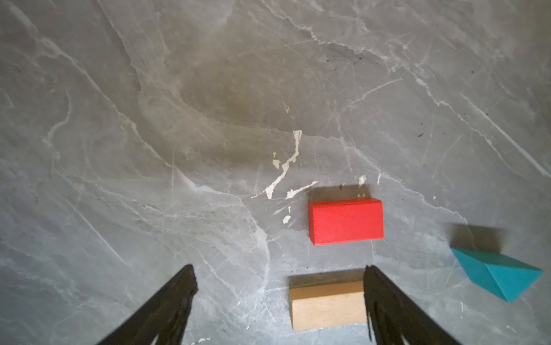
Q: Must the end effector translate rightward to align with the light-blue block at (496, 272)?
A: yes
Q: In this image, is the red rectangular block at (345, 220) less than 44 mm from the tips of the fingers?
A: no
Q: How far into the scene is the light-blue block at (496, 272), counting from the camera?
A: 151 mm
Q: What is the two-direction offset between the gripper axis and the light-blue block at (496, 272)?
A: right by 174 mm, down by 49 mm
